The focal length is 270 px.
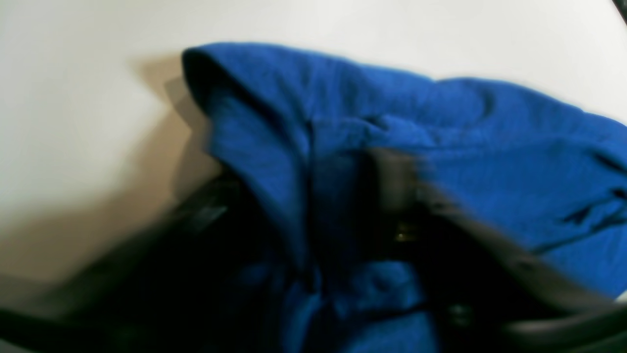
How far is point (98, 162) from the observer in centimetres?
9.3

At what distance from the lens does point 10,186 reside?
0.09 metres
